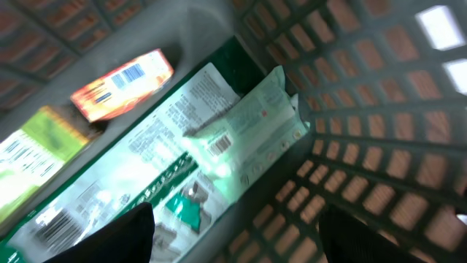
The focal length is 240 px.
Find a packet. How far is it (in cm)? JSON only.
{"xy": [236, 148], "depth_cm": 23.6}
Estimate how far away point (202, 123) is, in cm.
24.1
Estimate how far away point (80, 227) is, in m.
0.213
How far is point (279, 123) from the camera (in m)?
0.249
